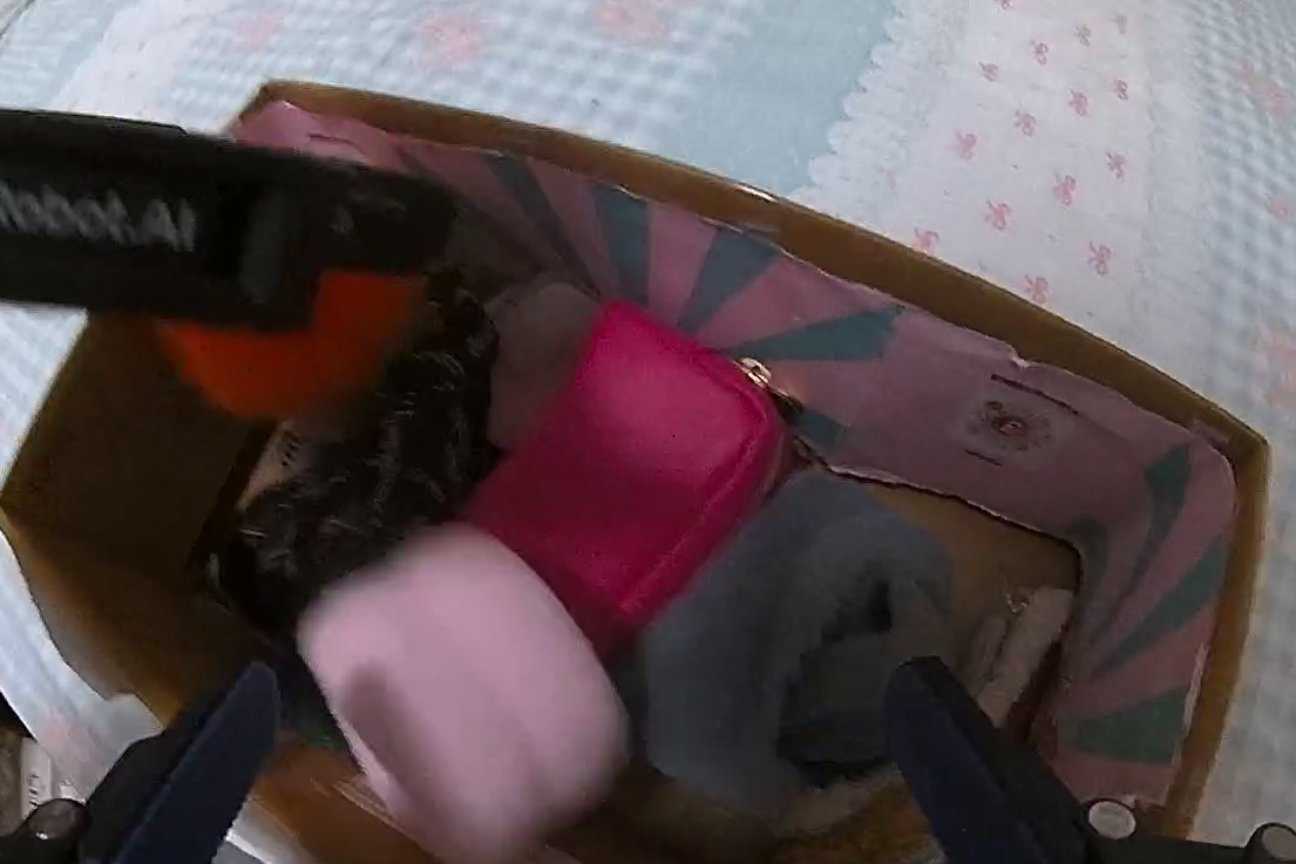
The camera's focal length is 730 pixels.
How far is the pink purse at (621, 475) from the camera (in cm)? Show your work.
True size ≈ 5.5 cm
Edges: (536, 417), (722, 544)
Apparent size = √((722 - 536)² + (544 - 417)²) = 225 px
Depth = focal length · true size / apparent size = 730 · 5.5 / 225 = 17.8 cm
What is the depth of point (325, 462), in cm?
19.3
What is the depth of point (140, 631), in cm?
16.5
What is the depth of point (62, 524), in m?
0.20
